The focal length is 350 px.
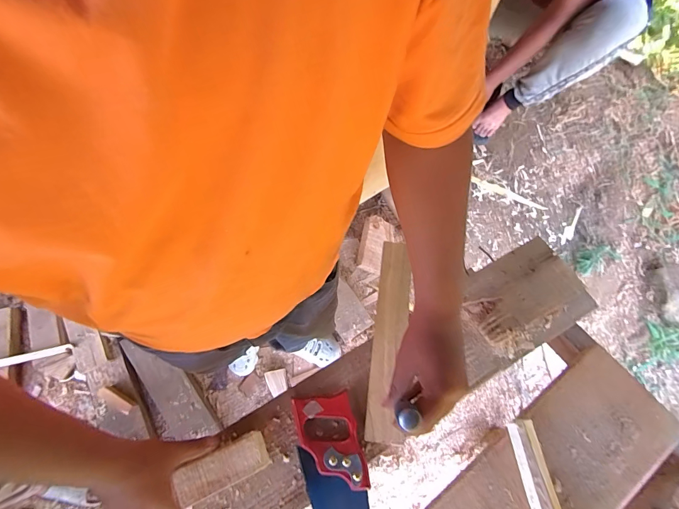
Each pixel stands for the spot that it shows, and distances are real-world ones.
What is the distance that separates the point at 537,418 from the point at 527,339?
12.1cm

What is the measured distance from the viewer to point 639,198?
1.537 m

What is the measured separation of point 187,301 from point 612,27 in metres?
1.449

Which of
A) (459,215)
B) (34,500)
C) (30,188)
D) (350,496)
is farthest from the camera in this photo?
(34,500)

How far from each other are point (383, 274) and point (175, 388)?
2.941 feet

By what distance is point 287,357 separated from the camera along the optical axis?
126.4 centimetres

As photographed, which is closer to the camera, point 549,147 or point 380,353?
point 380,353

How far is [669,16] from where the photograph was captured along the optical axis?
155.0cm

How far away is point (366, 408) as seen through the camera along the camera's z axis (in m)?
0.553

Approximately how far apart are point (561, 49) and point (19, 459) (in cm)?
161.8

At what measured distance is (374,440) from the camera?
21.20 inches

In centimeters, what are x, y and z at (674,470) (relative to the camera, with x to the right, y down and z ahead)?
(55.2, 35.6, 58.1)

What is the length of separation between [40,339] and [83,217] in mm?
1313

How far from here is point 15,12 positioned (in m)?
0.111

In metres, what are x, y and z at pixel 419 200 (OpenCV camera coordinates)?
(0.084, -0.057, 0.372)

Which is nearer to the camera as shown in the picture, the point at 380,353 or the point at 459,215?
the point at 459,215

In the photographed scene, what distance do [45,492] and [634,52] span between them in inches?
108.76

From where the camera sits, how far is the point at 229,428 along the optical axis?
21.48 inches

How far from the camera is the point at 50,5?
0.367 feet

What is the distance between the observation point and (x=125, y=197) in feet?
0.583

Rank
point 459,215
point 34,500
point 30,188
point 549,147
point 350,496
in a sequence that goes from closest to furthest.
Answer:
point 30,188 < point 459,215 < point 350,496 < point 34,500 < point 549,147

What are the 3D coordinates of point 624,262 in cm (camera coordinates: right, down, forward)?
(124.9, 3.7, 154.5)

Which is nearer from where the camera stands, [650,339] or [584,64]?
[584,64]
